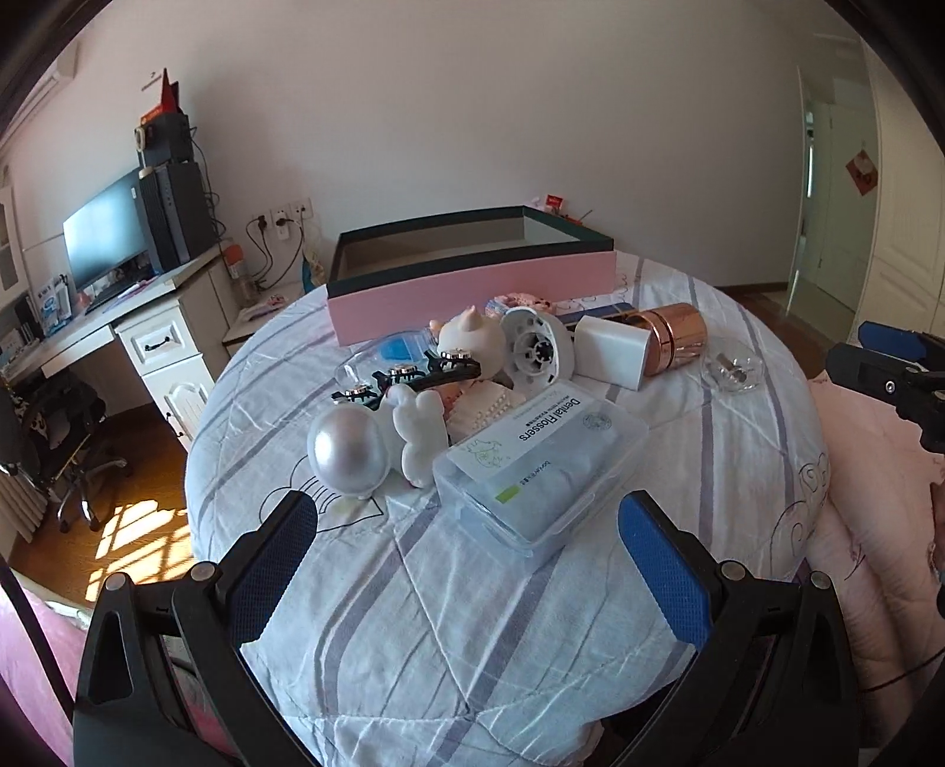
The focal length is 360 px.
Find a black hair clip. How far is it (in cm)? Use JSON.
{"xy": [413, 377], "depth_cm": 19.0}
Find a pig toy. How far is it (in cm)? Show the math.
Location: (472, 336)
Opposite edges: (447, 321), (504, 360)
Apparent size = √((504 - 447)² + (360 - 321)²) = 69 px
Real size ≈ 3.9 cm
Distance from the camera = focal length · real size / apparent size = 360 · 3.9 / 69 = 20.3 cm
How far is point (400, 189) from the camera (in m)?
1.292
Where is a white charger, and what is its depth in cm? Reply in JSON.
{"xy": [611, 350], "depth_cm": 22.4}
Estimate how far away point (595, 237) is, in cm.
35.3
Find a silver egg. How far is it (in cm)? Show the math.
Location: (349, 451)
Opposite edges: (315, 418), (384, 478)
Apparent size = √((384 - 315)² + (478 - 418)²) = 91 px
Real size ≈ 4.4 cm
Distance from the camera = focal length · real size / apparent size = 360 · 4.4 / 91 = 17.4 cm
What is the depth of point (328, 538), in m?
0.154
